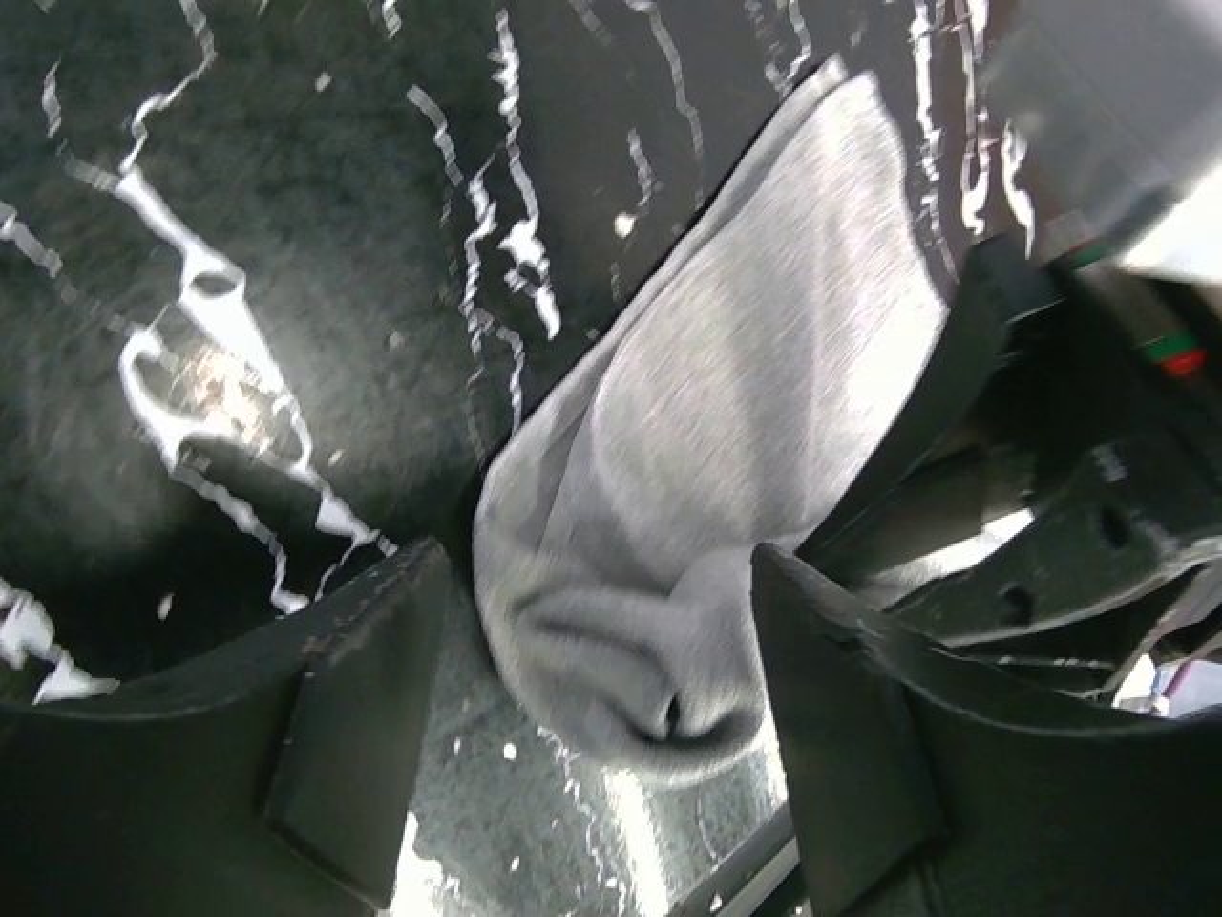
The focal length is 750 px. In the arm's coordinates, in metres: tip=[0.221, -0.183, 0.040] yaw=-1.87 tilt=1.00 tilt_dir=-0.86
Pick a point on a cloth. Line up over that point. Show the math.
Cloth: pixel (749, 381)
Where the gripper would land: (514, 539)
Gap right in the picture ≈ 0.082 m
Gap up in the picture ≈ 0.040 m
Picture right, in the arm's axes = (cos(yaw), sin(yaw)) = (cos(-1.87), sin(-1.87)) = (-0.295, -0.956)
Picture up, in the arm's axes = (-sin(yaw), cos(yaw)) = (0.956, -0.295)
Move = gap right * picture right + gap up * picture up = 0.082 * (-0.295, -0.956) + 0.040 * (0.956, -0.295) = (0.014, -0.090) m
New position = tip + move = (0.221, -0.183) + (0.014, -0.090) = (0.235, -0.273) m
Distance to move = sqrt(0.014^2 + (-0.090)^2) = 0.091 m
Already lined up (within 0.02 m)? 0.091 >= 0.02, so no
